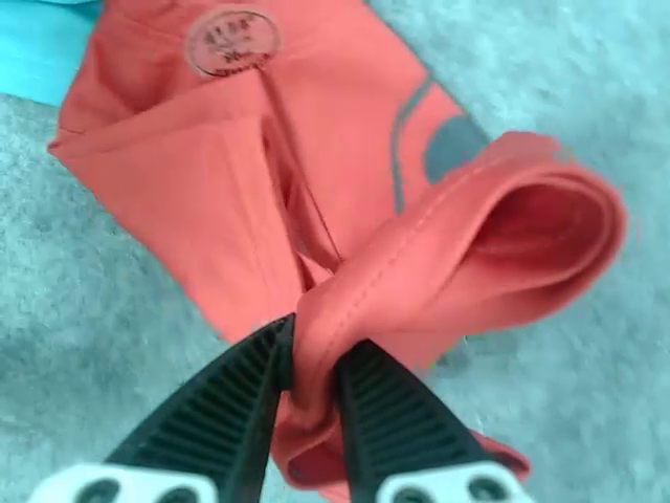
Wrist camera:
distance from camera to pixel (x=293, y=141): 0.212 m
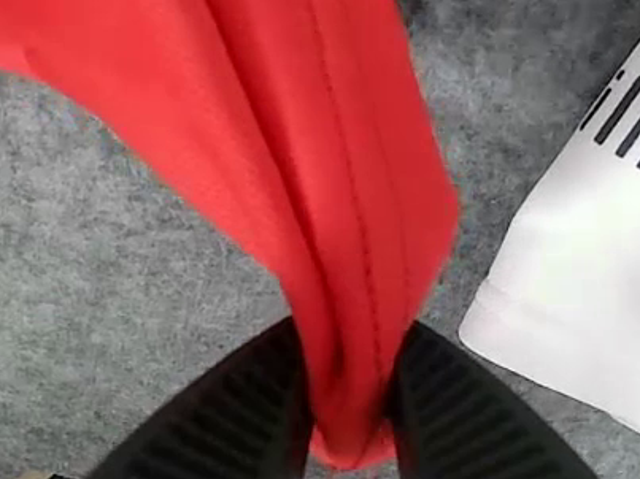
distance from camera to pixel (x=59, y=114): 0.210 m
